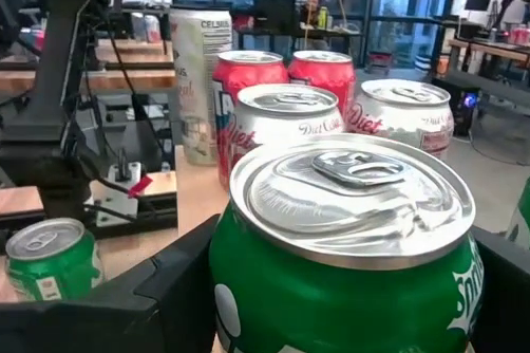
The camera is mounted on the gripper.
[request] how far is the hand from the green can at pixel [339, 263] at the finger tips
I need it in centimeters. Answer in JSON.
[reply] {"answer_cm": 5.2}
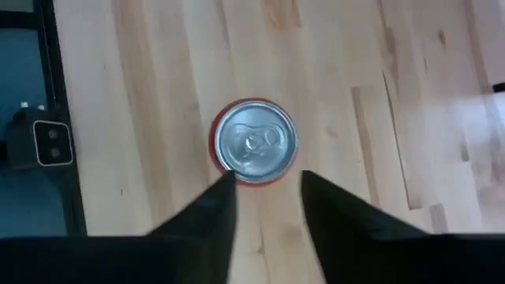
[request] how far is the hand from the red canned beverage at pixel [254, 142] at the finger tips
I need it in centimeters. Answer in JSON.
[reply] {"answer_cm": 6.2}
